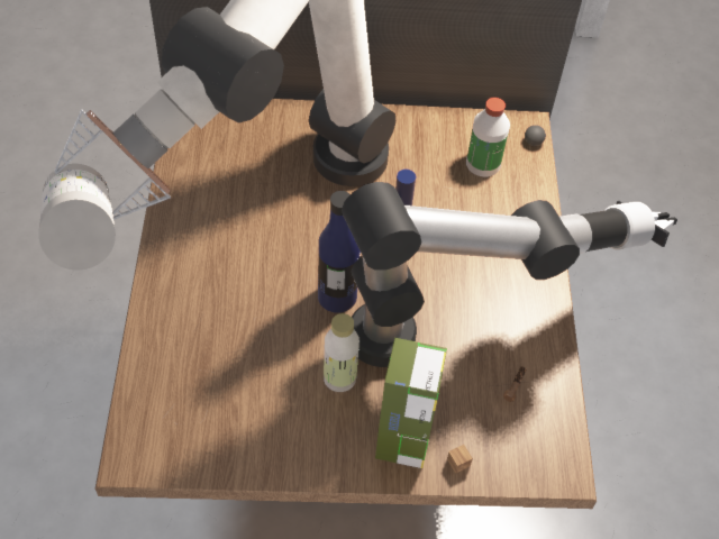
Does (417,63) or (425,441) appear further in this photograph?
(417,63)

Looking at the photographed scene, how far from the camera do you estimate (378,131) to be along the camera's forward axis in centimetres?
162.4

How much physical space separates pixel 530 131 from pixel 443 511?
93.2 centimetres

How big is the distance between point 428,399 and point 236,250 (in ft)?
1.609

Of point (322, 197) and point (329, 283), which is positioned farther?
point (322, 197)

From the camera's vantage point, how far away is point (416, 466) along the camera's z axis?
139.8 centimetres

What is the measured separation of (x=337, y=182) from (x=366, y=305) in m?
0.349

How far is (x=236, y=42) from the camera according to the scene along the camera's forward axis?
1.163 meters

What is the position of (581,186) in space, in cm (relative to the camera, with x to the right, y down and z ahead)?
(61.8, -23.0, 282.8)

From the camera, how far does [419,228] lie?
1281mm

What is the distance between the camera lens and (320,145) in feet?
5.560

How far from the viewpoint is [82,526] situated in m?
2.204

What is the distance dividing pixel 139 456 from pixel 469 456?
445 mm

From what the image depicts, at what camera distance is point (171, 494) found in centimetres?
138.0

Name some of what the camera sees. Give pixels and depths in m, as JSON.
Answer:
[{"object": "bottle", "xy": [76, 218], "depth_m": 1.067}, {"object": "cylinder", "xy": [406, 185], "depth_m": 1.614}]

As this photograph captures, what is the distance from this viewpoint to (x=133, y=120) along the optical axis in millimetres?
1188

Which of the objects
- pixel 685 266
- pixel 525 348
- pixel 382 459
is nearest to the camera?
pixel 382 459

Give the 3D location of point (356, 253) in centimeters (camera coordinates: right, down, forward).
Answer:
(-0.4, -2.3, 144.2)
